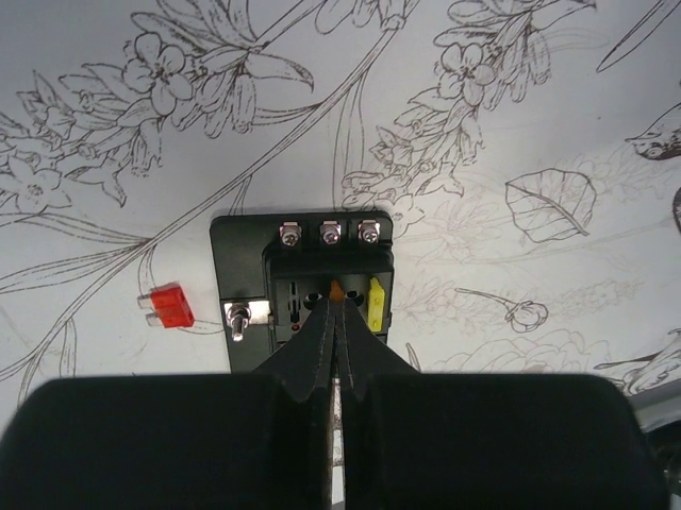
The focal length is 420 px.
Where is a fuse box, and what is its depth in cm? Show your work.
Pixel: (245, 255)
Opposite edges: (218, 294), (394, 277)
Size in the image = sqrt((394 - 218)^2 + (294 - 277)^2) = 177 px
Physical size ≈ 7.2 cm
Depth = focal length * physical size / size in the image = 420 * 7.2 / 177 = 17.1 cm
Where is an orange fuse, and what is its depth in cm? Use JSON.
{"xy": [335, 289], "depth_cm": 15.5}
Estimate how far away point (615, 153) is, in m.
0.167
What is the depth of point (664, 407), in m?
0.255
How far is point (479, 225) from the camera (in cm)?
17.6
